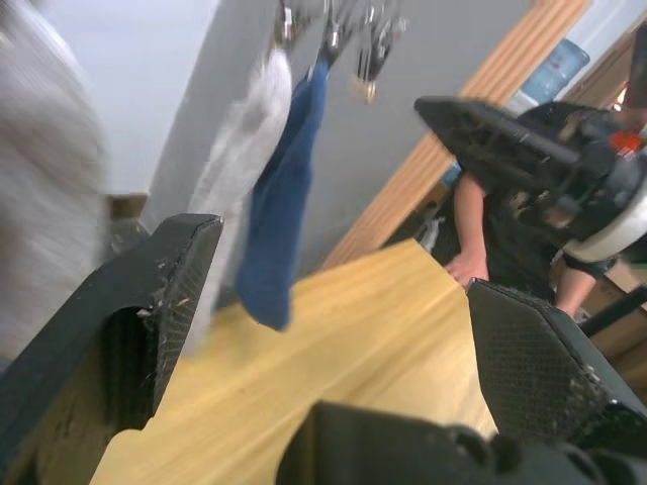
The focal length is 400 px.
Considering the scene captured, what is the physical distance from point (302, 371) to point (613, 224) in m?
0.24

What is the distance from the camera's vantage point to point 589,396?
6.4cm

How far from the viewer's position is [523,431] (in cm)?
7.7

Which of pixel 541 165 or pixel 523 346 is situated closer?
pixel 523 346

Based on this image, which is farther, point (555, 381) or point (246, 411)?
point (246, 411)

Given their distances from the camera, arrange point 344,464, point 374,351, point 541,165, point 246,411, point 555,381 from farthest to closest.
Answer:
point 374,351 > point 246,411 > point 541,165 > point 555,381 > point 344,464

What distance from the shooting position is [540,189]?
186mm

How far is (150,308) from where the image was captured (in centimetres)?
6.1

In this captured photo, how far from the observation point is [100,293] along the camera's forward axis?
63 millimetres

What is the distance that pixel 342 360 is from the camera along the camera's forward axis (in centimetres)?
36.1

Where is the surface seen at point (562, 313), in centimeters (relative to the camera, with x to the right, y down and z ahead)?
(4.8, 1.4, 7.8)

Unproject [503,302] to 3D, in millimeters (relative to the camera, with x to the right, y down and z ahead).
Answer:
(41, 14, 89)

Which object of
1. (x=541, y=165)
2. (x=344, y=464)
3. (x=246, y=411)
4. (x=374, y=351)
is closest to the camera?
(x=344, y=464)

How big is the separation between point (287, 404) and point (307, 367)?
0.04 meters

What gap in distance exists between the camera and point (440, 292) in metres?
0.55

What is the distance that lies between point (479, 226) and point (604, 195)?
81.0 cm

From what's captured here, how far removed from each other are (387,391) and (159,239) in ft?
1.07

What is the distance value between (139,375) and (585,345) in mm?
79

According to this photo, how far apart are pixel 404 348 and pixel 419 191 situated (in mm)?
193

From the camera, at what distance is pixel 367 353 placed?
1.266 ft

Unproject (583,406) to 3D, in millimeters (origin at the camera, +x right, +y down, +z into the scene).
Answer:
(43, 27, 65)

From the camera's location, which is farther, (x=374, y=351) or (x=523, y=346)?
(x=374, y=351)

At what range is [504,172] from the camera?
18.8cm
